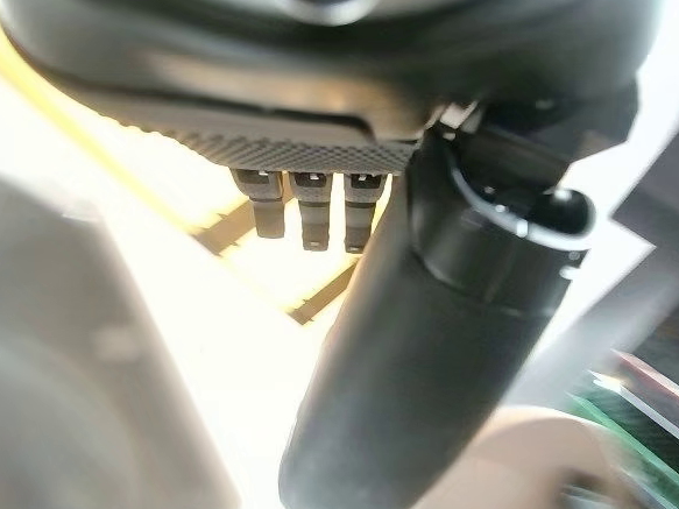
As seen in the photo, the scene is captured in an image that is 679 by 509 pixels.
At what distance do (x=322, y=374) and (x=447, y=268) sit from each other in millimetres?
39

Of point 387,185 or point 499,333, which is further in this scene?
point 387,185

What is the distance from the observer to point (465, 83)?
0.047 m

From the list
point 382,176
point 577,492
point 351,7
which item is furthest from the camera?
point 577,492

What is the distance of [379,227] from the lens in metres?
0.065

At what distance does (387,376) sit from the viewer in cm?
6.4

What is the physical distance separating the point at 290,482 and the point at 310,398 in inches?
0.98

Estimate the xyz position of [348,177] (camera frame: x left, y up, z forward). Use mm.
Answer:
(-4, 29, 139)

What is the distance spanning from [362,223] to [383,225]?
3.94 inches

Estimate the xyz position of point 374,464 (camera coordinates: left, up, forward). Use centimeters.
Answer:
(-0.7, -4.5, 7.3)

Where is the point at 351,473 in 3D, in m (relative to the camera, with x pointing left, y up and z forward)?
(-0.003, -0.048, 0.075)

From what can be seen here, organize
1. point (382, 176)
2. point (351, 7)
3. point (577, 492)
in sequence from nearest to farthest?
1. point (351, 7)
2. point (382, 176)
3. point (577, 492)

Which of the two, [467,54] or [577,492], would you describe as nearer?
[467,54]

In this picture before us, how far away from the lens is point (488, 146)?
0.053 meters

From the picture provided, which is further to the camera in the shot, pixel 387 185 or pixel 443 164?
pixel 387 185

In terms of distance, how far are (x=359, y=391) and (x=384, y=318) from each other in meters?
0.017

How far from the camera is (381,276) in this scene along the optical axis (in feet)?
0.201

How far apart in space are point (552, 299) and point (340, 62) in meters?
0.046

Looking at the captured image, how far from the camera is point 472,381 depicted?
6.1 centimetres

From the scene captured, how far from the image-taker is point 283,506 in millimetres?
90

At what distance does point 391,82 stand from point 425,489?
8.1cm

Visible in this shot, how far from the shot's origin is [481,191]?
0.056m

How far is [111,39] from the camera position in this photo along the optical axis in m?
0.044
